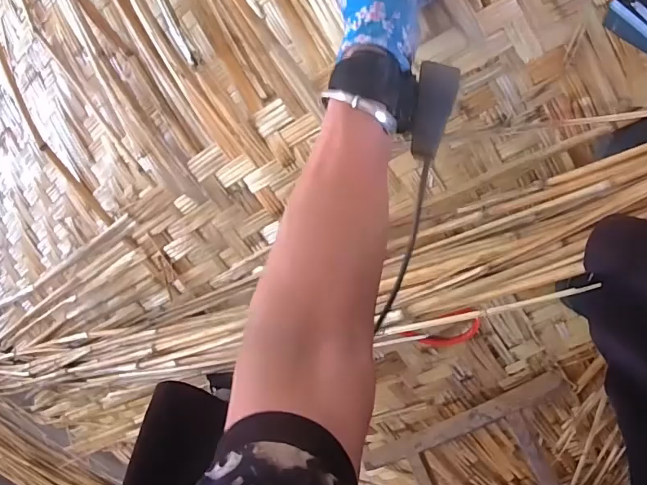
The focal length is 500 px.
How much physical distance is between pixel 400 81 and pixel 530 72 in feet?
0.54

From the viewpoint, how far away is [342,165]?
0.30 m

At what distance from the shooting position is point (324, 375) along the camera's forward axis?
25.4 cm

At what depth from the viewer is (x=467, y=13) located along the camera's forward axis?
0.40 m

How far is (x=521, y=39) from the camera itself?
0.41 m

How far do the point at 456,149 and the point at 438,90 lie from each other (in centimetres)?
14.5

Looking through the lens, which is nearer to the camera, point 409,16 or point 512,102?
point 409,16

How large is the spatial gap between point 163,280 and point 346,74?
428 millimetres

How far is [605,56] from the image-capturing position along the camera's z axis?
1.296ft

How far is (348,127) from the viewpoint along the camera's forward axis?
308mm

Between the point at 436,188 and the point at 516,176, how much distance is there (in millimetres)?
81

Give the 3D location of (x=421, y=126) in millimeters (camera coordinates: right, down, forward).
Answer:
(68, -81, 338)

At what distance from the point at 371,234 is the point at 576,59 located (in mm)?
280

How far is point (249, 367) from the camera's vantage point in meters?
0.26

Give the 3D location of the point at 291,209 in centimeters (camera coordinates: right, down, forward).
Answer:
(-1.9, -1.9, 29.2)

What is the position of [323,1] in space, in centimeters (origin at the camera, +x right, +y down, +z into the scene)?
(-0.8, -21.6, 41.9)

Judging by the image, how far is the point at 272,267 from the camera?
0.28 meters

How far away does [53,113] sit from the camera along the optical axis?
0.58 meters

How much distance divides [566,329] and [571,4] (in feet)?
1.24
